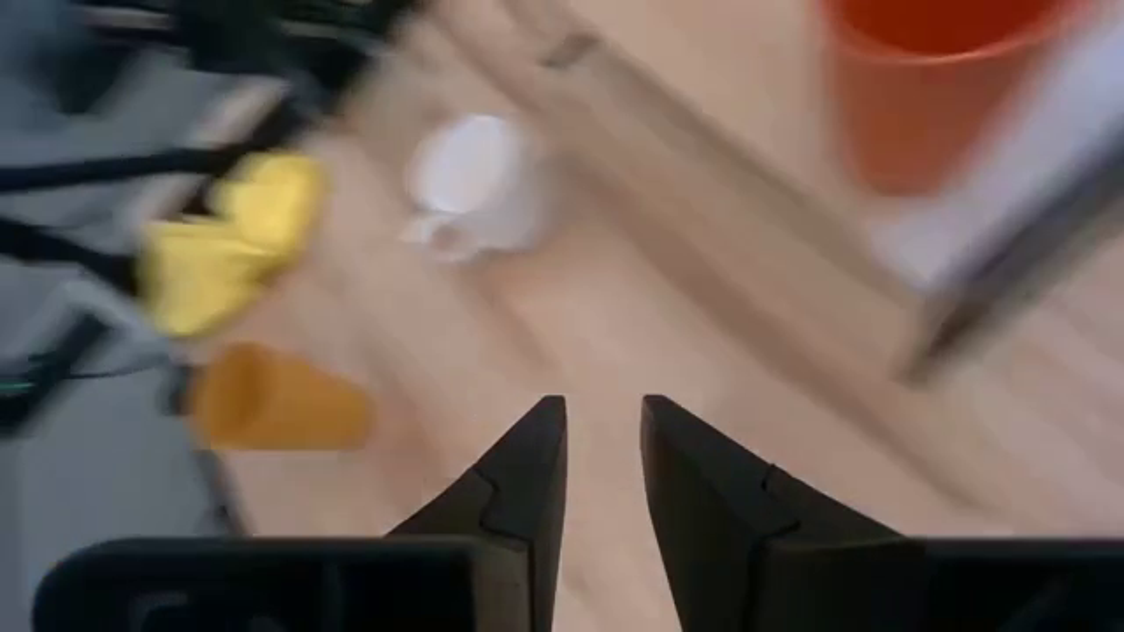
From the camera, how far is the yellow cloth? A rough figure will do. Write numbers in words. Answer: sixty-two centimetres
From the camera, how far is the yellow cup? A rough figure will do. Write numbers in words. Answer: forty-two centimetres
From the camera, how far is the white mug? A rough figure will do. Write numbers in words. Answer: forty-four centimetres
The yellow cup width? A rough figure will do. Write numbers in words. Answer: eight centimetres
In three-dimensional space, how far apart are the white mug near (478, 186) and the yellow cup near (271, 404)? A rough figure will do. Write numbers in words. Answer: twenty-two centimetres
